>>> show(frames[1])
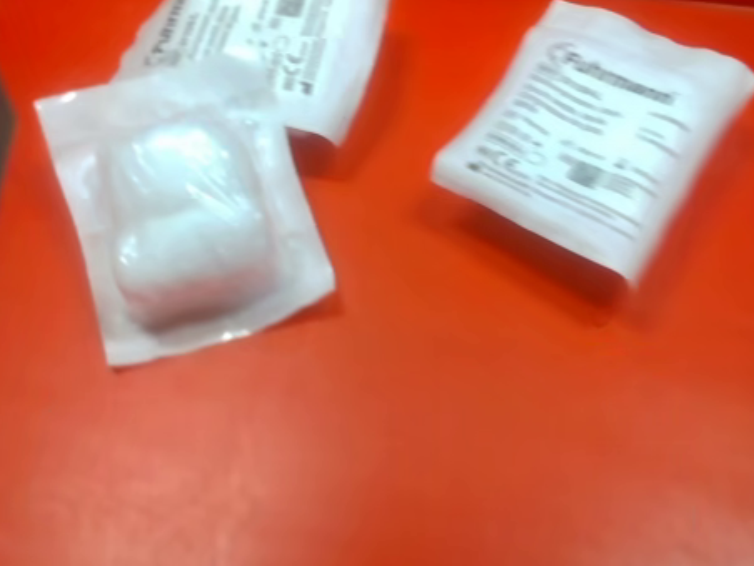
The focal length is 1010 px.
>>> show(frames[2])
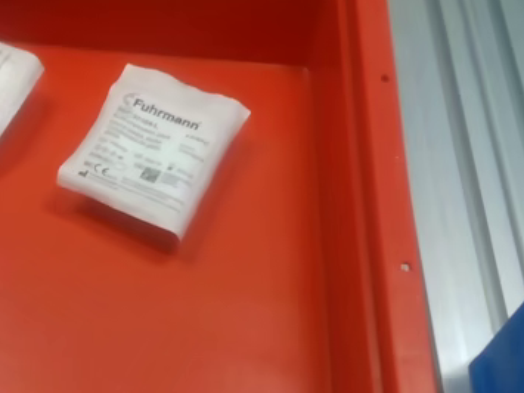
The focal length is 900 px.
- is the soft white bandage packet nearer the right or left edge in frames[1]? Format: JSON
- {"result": "right"}
